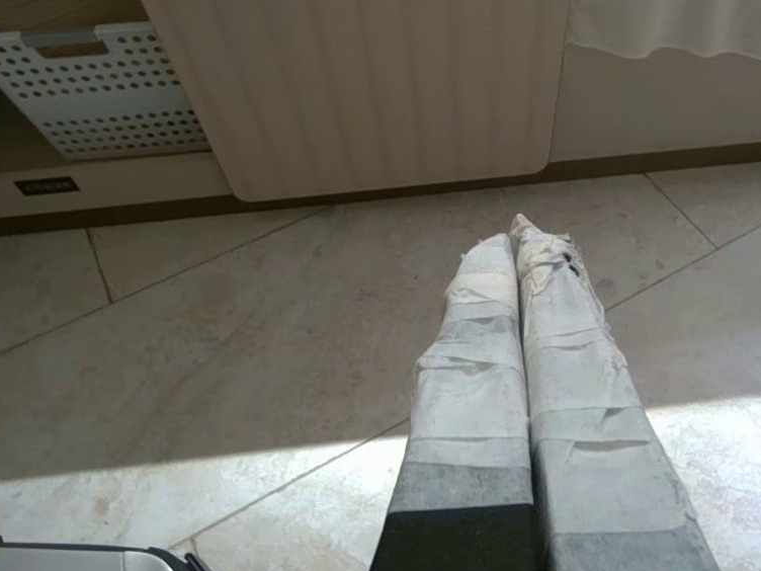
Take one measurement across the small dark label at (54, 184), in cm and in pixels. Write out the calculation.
Physical size ≈ 7.0 cm
Edge pixels: (20, 188), (75, 183)
Size in the image = √((75 - 20)² + (188 - 183)²) = 55 px
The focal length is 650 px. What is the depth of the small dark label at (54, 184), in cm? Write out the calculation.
Depth = focal length · physical size / size in the image = 650 · 7.0 / 55 = 82.7 cm
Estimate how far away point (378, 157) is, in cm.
80.0
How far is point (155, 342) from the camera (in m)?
0.791
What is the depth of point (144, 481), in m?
0.699
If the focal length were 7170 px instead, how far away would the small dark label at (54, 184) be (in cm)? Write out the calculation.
Depth = focal length · physical size / size in the image = 7170 · 7.0 / 55 = 912.5 cm
